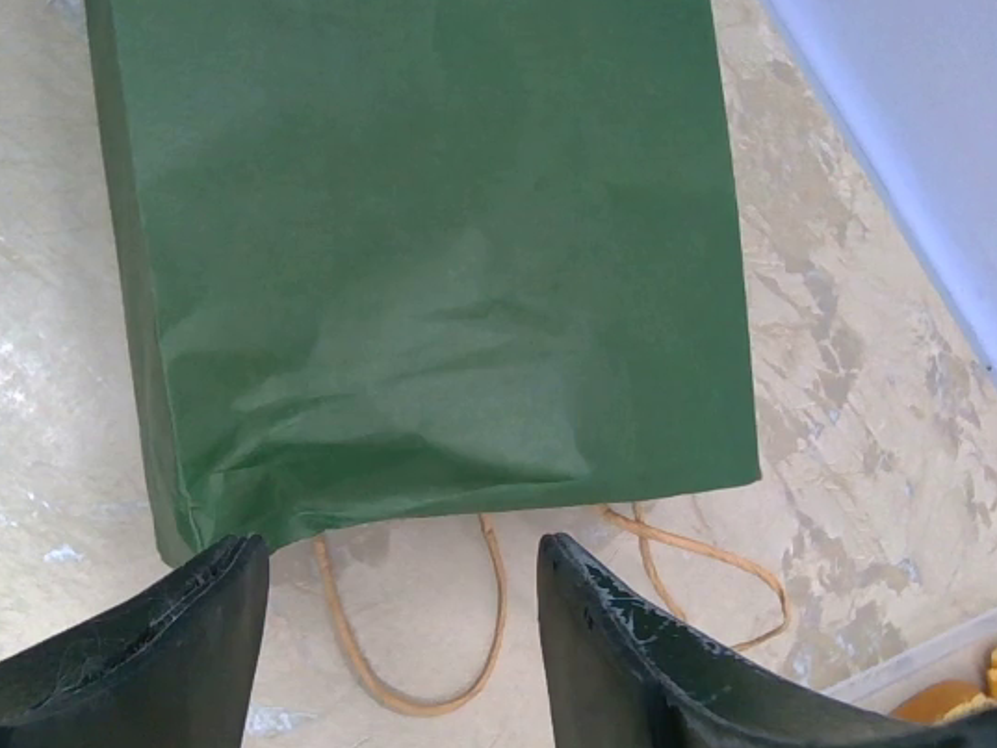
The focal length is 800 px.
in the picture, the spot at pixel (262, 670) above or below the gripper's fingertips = below
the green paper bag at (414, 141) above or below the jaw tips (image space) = above
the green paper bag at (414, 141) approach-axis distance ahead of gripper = 14.7 cm
